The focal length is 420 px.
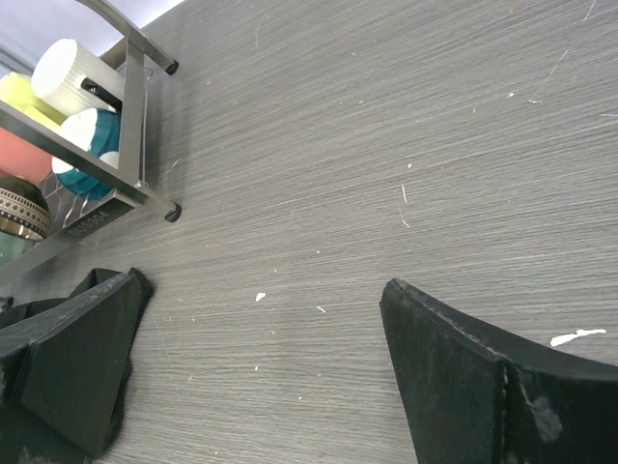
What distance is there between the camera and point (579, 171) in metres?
0.28

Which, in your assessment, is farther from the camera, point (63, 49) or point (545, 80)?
point (63, 49)

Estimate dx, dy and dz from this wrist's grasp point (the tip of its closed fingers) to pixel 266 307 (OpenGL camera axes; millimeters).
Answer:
(-20, -47, -221)

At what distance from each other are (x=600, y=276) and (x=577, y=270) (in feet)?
0.04

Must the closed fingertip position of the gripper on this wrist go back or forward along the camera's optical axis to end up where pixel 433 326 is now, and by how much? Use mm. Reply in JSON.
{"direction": "back", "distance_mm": 40}

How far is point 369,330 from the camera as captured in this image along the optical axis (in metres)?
0.32

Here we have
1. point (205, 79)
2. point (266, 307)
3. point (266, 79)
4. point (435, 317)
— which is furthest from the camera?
point (205, 79)

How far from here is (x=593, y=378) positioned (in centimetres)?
6.2

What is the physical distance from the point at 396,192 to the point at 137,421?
32.9cm

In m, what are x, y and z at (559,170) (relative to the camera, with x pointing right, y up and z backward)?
(0.164, 0.040, -0.291)

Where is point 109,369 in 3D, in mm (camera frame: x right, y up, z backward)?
(-59, -41, -118)

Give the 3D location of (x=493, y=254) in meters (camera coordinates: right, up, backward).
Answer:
(0.123, -0.015, -0.292)

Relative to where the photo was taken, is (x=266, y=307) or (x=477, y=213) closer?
(x=477, y=213)

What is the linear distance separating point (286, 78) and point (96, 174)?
9.06 inches

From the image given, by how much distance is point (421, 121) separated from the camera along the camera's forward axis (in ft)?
1.18

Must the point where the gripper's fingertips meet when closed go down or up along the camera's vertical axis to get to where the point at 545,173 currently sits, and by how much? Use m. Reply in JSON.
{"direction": "up", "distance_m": 0.059}

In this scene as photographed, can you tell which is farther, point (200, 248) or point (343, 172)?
point (200, 248)

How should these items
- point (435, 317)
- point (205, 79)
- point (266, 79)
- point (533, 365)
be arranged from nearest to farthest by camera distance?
point (533, 365) → point (435, 317) → point (266, 79) → point (205, 79)

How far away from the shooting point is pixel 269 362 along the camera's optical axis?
34.6 centimetres

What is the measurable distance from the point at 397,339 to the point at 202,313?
0.993ft

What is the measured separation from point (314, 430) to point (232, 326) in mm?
120

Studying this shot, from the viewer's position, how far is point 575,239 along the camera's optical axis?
0.27m

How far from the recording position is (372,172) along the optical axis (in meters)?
0.37

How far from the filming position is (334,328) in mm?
330

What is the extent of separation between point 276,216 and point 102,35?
673mm

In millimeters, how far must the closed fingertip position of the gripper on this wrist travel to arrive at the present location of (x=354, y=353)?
187

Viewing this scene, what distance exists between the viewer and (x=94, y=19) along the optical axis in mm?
775
